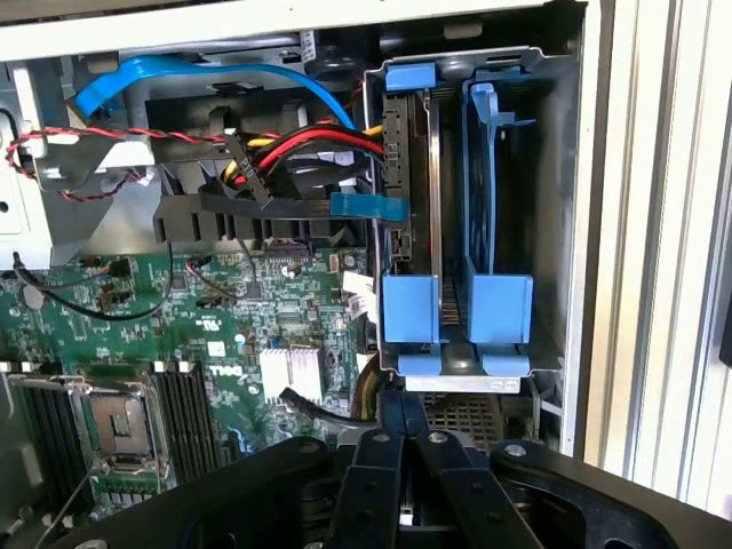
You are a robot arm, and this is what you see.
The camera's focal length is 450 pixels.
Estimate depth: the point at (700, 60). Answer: 27.4 centimeters, roughly.
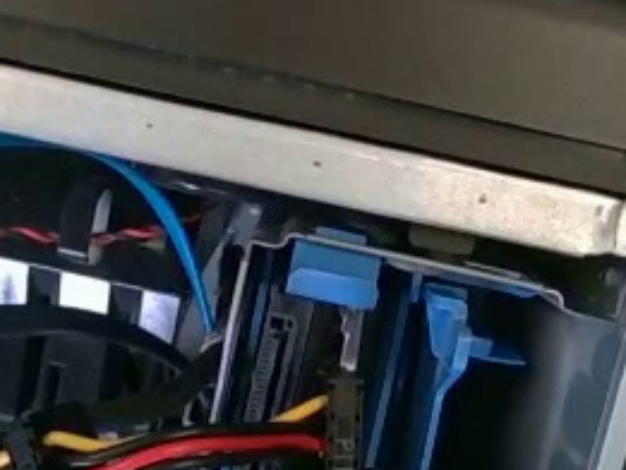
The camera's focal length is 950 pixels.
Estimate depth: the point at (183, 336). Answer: 22.9 centimeters, roughly.
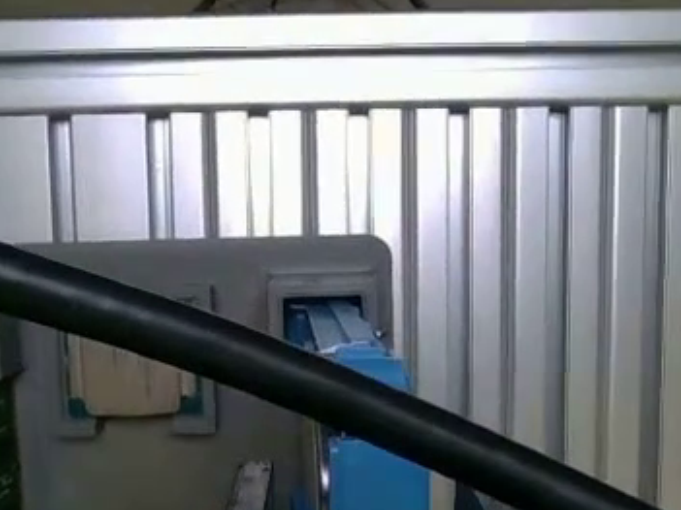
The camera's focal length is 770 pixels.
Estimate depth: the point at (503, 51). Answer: 31.2 centimeters, roughly.
